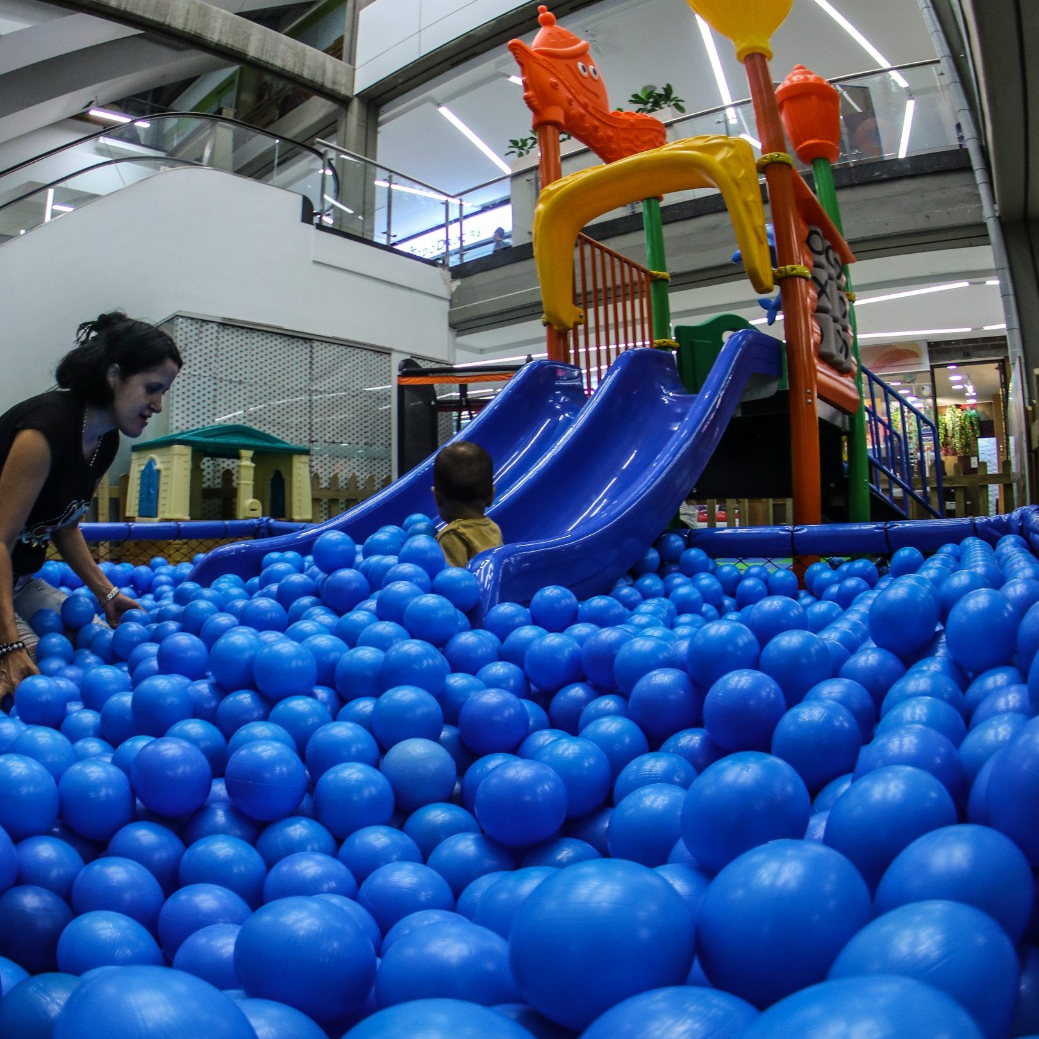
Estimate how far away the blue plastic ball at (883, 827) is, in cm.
68.4
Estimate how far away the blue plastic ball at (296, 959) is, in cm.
69.2
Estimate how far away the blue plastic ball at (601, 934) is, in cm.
57.7
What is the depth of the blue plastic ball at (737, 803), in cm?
76.6
